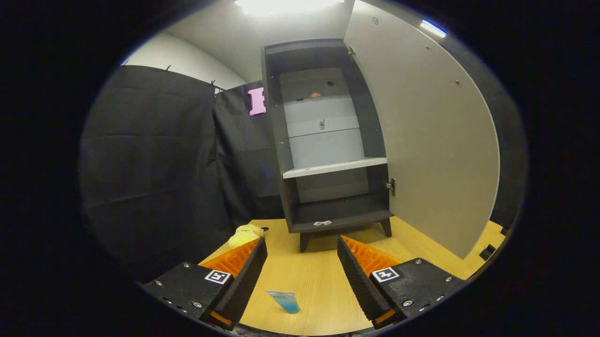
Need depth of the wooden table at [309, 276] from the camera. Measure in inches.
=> 13.3
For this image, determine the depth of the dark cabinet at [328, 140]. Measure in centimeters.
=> 69.7
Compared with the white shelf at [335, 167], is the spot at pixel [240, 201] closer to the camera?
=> no
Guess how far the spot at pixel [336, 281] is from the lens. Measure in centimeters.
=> 30.1
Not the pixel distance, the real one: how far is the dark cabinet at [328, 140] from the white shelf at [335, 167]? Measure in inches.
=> 11.7
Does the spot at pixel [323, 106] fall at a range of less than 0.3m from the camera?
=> no
